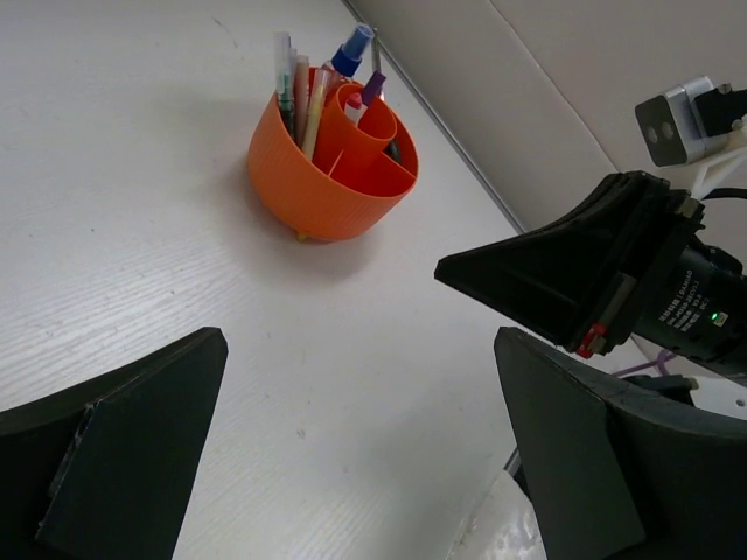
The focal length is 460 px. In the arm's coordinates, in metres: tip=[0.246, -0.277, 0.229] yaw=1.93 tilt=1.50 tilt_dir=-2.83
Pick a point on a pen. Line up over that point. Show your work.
Pen: at (322, 78)
Going straight down, the gripper lands at: (190, 468)
Gap right in the picture ~ 0.015 m
Gap up in the picture ~ 0.294 m
Picture right, in the arm's axes = (cos(yaw), sin(yaw)) = (cos(1.93), sin(1.93)) = (-0.352, 0.936)
Picture up, in the arm's axes = (-sin(yaw), cos(yaw)) = (-0.936, -0.352)
Move = gap right * picture right + gap up * picture up = 0.015 * (-0.352, 0.936) + 0.294 * (-0.936, -0.352) = (-0.280, -0.089) m
Goal = tip + move = (0.246, -0.277) + (-0.280, -0.089) = (-0.034, -0.366) m
Distance to move = sqrt((-0.280)**2 + (-0.089)**2) = 0.294 m
Already lined up (within 0.02 m)? 0.294 >= 0.02, so no
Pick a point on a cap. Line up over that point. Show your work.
Cap: at (346, 61)
Going straight down, the gripper lands at: (190, 468)
Gap right in the picture ~ 0.028 m
Gap up in the picture ~ 0.308 m
Picture right, in the arm's axes = (cos(yaw), sin(yaw)) = (cos(1.93), sin(1.93)) = (-0.352, 0.936)
Picture up, in the arm's axes = (-sin(yaw), cos(yaw)) = (-0.936, -0.352)
Move = gap right * picture right + gap up * picture up = 0.028 * (-0.352, 0.936) + 0.308 * (-0.936, -0.352) = (-0.298, -0.082) m
Goal = tip + move = (0.246, -0.277) + (-0.298, -0.082) = (-0.052, -0.359) m
Distance to move = sqrt((-0.298)**2 + (-0.082)**2) = 0.309 m
Already lined up (within 0.02 m)? 0.309 >= 0.02, so no
